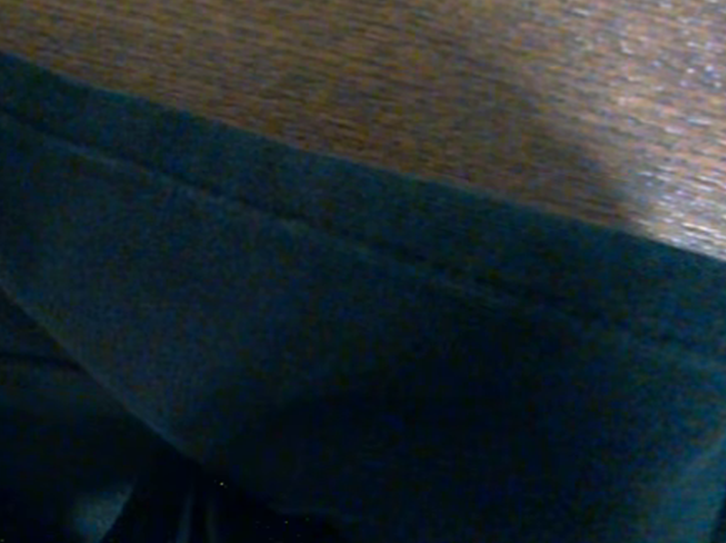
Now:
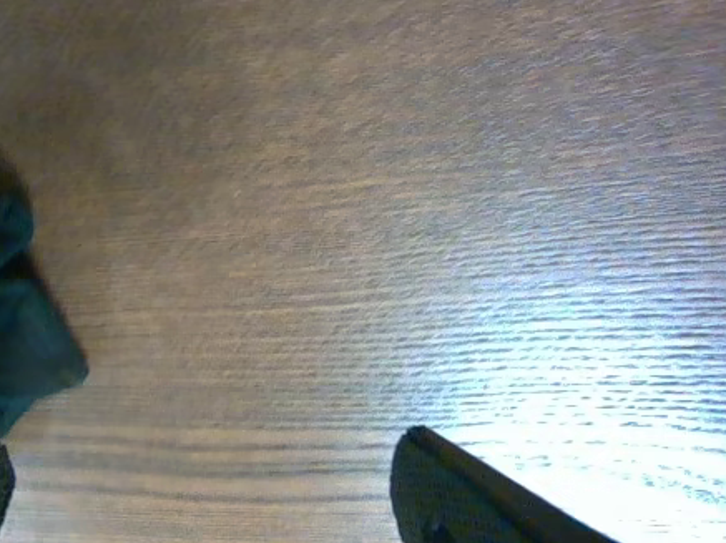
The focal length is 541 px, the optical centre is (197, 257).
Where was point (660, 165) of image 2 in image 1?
out of view
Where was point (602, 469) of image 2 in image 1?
out of view
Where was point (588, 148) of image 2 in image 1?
out of view
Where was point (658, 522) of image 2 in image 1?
out of view
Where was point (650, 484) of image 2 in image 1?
out of view
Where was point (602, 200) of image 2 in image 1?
out of view
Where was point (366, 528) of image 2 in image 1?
out of view
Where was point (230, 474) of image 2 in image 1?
out of view
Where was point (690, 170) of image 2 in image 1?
out of view
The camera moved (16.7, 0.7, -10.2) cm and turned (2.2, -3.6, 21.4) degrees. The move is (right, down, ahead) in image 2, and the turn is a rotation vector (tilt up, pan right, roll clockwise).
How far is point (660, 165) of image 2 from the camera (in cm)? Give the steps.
Match in image 1: out of view, so can't triangulate
Estimated depth ≈ 13.6 cm
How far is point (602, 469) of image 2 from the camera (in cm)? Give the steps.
Match in image 1: out of view, so can't triangulate
Estimated depth ≈ 15.8 cm
